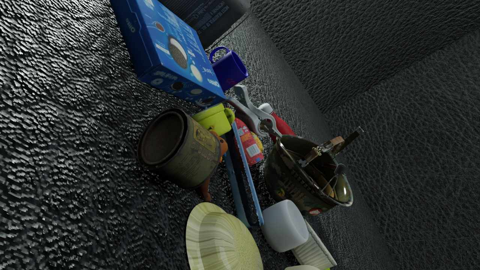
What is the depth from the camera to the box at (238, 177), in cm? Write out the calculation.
Opposite edges: (232, 124), (259, 226)
Actual span across the view ≈ 20.3 cm
Span in the image = sqrt((259 - 232)^2 + (226 - 124)^2) = 106 px
Focal length ≈ 340 px
Depth = focal length * actual span / span in the image = 340 * 20.3 / 106 = 65.1 cm
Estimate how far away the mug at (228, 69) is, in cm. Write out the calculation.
Opposite edges: (216, 47), (236, 84)
Actual span across the view ≈ 11.0 cm
Span in the image = sqrt((236 - 216)^2 + (84 - 47)^2) = 42 px
Depth = focal length * actual span / span in the image = 340 * 11.0 / 42 = 89.0 cm
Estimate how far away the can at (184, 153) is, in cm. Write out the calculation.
Opposite edges: (144, 130), (216, 168)
Actual span across the view ≈ 11.1 cm
Span in the image = sqrt((216 - 144)^2 + (168 - 130)^2) = 81 px
Depth = focal length * actual span / span in the image = 340 * 11.1 / 81 = 46.6 cm
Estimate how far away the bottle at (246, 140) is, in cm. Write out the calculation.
Opposite edges: (238, 118), (250, 167)
Actual span across the view ≈ 10.9 cm
Span in the image = sqrt((250 - 238)^2 + (167 - 118)^2) = 50 px
Depth = focal length * actual span / span in the image = 340 * 10.9 / 50 = 74.1 cm
